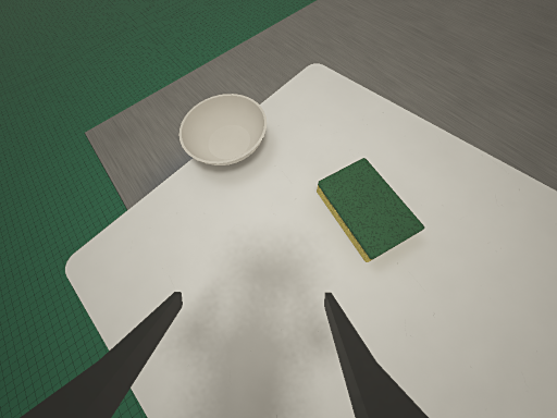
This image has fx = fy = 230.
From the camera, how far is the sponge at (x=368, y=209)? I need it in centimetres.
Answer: I'd say 23.5 centimetres.
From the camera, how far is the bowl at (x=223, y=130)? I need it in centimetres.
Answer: I'd say 31.8 centimetres.
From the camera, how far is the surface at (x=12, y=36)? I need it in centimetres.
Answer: I'd say 168.2 centimetres.
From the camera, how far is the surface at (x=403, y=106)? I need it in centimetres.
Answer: I'd say 31.8 centimetres.
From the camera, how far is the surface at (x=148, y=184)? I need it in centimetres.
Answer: I'd say 29.9 centimetres.
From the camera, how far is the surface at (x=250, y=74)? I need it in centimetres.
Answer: I'd say 36.7 centimetres.
